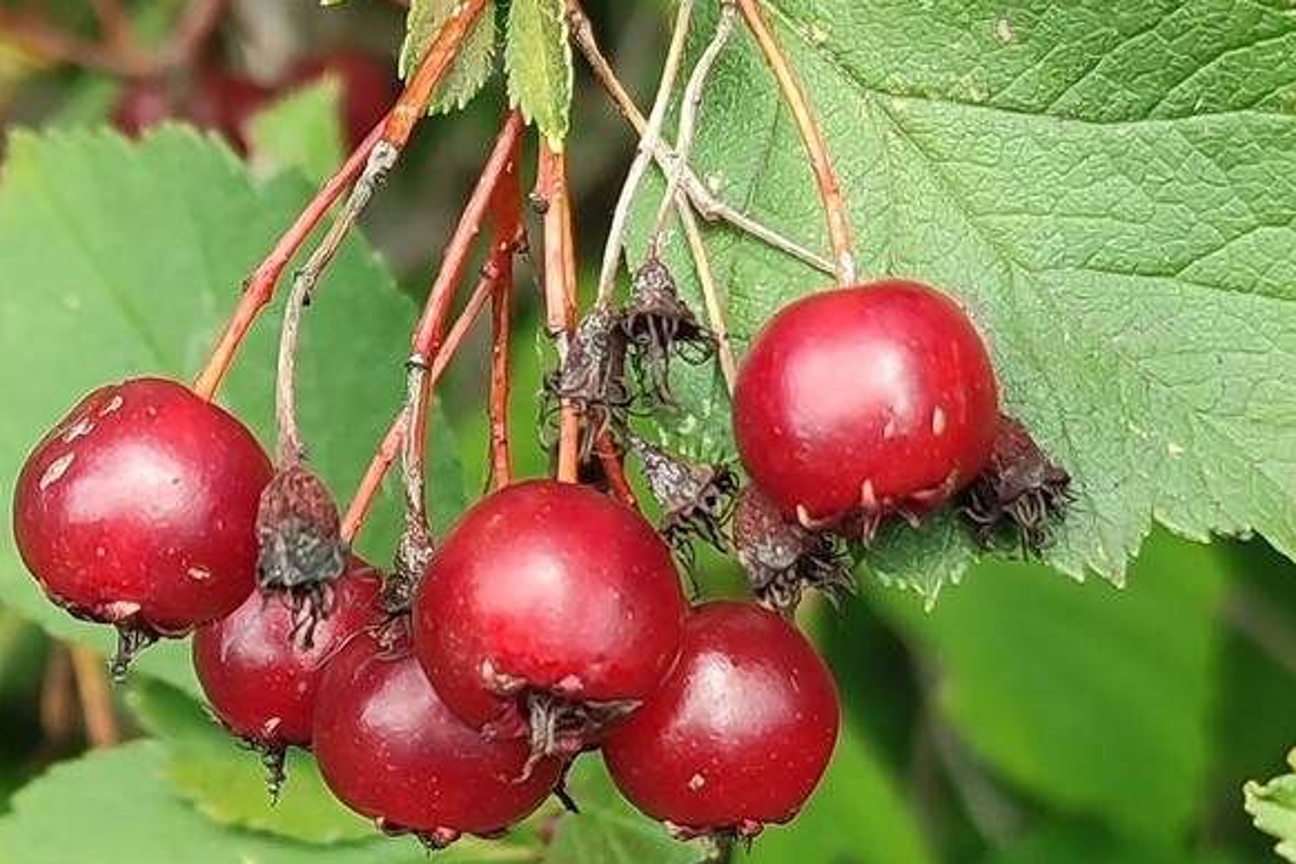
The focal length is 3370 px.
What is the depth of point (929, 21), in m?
0.16
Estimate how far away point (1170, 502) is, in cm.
15.0
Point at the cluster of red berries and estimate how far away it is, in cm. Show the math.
Position in the image: (519, 580)
Edges: (70, 609), (978, 477)
Size in pixels = √((978 − 70)² + (609 − 477)²) = 918 px
Real size ≈ 4.0 cm
Depth = focal length × real size / size in pixels = 3370 × 4.0 / 918 = 14.7 cm
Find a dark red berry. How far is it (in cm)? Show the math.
Position in the image: (145, 508)
Edges: (70, 609), (219, 408)
Size in pixels = √((219 − 70)² + (609 − 408)²) = 250 px
Real size ≈ 1.1 cm
Depth = focal length × real size / size in pixels = 3370 × 1.1 / 250 = 14.8 cm
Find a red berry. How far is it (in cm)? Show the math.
Position in the image: (551, 611)
Edges: (419, 655), (675, 571)
Size in pixels = √((675 − 419)² + (655 − 571)²) = 269 px
Real size ≈ 1.1 cm
Depth = focal length × real size / size in pixels = 3370 × 1.1 / 269 = 13.8 cm
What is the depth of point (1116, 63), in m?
0.15
